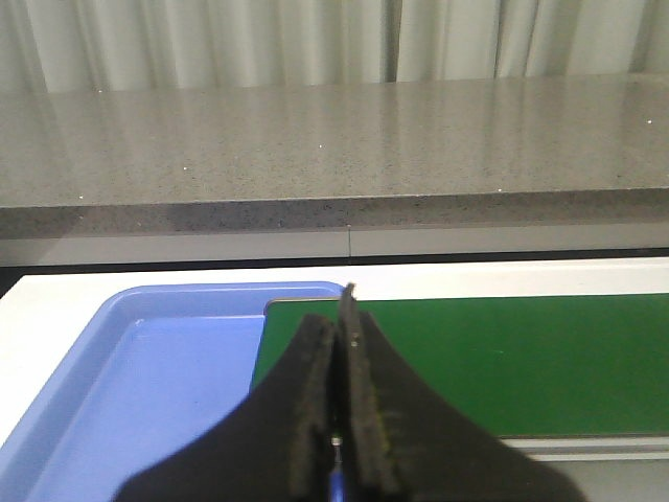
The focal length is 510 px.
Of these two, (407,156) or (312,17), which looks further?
(312,17)

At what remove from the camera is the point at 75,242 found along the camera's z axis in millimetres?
637

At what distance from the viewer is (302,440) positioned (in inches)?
2.74

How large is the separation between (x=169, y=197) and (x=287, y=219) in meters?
0.14

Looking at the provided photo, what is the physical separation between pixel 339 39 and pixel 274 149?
52.6 cm

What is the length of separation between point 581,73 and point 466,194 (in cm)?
77.6

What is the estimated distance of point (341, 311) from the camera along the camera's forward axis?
0.12 metres

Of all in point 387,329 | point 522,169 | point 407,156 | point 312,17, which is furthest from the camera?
point 312,17

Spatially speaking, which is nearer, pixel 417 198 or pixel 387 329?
pixel 387 329

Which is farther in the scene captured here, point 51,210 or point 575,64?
point 575,64

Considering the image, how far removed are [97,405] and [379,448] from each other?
0.45 m

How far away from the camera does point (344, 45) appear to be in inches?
47.07

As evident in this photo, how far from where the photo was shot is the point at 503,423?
13.15 inches

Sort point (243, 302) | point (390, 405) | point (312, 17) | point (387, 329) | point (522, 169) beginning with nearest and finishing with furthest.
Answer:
1. point (390, 405)
2. point (387, 329)
3. point (243, 302)
4. point (522, 169)
5. point (312, 17)

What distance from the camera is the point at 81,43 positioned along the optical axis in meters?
1.16

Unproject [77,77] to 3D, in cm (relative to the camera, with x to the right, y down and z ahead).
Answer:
(-59.2, -34.4, 118.8)

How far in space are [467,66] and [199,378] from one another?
97.6 cm

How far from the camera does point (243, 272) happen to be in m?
0.64

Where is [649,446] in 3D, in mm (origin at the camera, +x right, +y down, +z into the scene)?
(197, 137, 323)

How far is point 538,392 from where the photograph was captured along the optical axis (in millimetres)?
356

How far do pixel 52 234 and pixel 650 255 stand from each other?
73.2cm

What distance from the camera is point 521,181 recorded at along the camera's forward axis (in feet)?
2.05

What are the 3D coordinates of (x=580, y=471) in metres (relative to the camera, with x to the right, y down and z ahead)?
(0.160, 0.159, 0.337)
